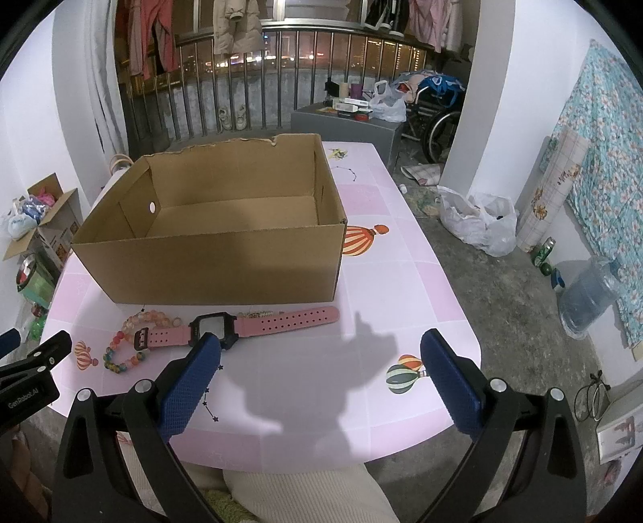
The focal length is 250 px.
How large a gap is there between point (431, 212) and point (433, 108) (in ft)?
2.493

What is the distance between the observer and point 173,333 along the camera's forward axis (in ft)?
0.729

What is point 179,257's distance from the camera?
19.8 centimetres

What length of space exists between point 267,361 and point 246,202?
268mm

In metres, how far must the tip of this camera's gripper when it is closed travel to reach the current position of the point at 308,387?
0.113

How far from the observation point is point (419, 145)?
153.8cm

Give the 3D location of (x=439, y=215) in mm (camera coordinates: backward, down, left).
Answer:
(-1174, -269, -635)

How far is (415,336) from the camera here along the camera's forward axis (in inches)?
9.74

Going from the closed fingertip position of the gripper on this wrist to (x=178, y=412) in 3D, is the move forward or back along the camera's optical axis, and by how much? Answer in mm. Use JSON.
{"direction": "back", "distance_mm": 65}

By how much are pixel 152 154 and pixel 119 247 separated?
0.227 m

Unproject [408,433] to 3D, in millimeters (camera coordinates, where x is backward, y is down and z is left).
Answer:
(-182, 156, -84)

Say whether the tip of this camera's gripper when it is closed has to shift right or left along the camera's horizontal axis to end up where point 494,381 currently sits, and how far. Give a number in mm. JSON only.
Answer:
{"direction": "right", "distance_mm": 60}

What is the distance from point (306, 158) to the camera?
1.169ft

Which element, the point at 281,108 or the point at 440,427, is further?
the point at 281,108

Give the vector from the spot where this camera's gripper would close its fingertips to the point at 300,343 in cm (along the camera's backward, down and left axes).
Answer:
(-11.1, 4.1, 2.0)

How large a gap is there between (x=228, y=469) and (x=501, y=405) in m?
0.218

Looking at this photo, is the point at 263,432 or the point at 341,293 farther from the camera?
the point at 341,293

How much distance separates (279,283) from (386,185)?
0.319 metres

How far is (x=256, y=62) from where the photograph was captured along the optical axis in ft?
5.131

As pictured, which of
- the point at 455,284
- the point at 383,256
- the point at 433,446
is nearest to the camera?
the point at 383,256

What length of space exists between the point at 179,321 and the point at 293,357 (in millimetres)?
137

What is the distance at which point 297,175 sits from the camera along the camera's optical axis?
1.237 ft

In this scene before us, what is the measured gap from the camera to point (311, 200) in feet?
1.317

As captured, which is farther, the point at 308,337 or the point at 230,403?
the point at 308,337

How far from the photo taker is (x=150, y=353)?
0.709ft

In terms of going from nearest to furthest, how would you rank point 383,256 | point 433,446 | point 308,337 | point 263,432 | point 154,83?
point 263,432, point 308,337, point 383,256, point 433,446, point 154,83

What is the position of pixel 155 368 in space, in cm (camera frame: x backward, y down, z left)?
(-20.7, 11.0, 17.6)
